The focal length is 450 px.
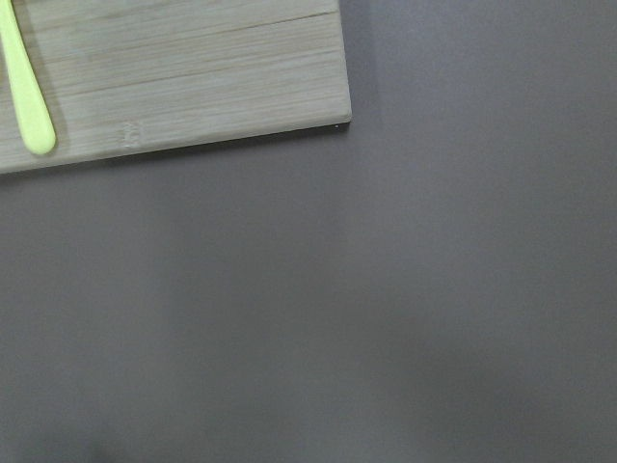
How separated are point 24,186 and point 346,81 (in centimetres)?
23.5

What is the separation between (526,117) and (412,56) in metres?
0.08

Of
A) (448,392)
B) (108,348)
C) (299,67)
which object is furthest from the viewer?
(108,348)

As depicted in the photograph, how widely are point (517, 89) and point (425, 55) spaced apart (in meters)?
0.06

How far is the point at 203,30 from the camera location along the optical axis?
278 mm

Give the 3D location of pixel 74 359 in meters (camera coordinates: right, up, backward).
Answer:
(-0.170, -0.094, -0.323)

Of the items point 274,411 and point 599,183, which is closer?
point 599,183

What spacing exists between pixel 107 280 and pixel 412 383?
8.75 inches

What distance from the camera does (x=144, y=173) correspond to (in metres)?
0.30

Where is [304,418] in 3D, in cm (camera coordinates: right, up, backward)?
(-0.4, -13.0, -30.9)

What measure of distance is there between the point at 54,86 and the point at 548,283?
343 mm

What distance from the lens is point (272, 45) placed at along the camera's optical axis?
0.899 feet

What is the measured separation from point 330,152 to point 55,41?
0.19m

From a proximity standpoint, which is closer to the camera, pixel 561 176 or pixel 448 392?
pixel 561 176

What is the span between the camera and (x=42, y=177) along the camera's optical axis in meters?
0.31

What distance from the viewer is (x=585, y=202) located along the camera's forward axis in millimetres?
276

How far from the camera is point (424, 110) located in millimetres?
281

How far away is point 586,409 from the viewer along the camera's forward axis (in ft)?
0.94

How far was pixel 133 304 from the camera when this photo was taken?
1.030 ft

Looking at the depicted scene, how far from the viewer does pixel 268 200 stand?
0.30 m

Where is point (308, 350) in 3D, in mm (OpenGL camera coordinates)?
(-1, -82, -304)

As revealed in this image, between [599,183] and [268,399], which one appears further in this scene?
[268,399]

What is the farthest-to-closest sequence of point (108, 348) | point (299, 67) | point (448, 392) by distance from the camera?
1. point (108, 348)
2. point (448, 392)
3. point (299, 67)
